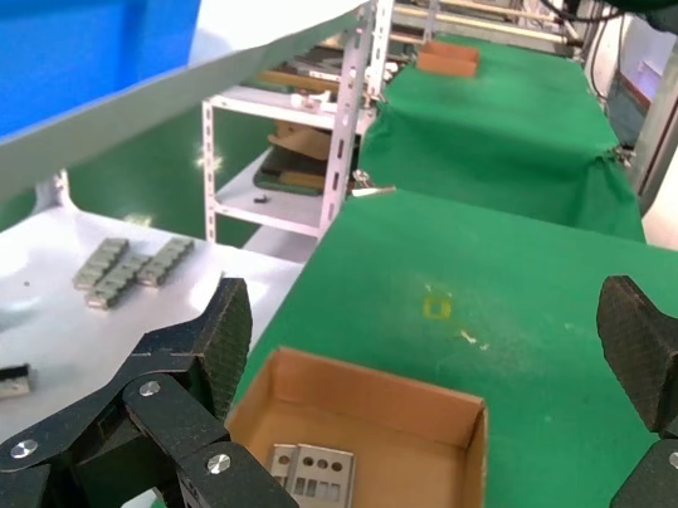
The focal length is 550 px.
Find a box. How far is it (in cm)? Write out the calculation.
Location: (452, 59)
Endpoints: (418, 54), (477, 64)
Span in the image = √((477 - 418)² + (64 - 54)²) = 60 px
Actual span ≈ 17.5 cm
Depth = focal length · actual span / span in the image = 550 · 17.5 / 60 = 160.4 cm
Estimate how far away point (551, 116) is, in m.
1.390
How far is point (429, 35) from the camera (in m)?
2.051
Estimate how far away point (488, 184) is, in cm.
134.0
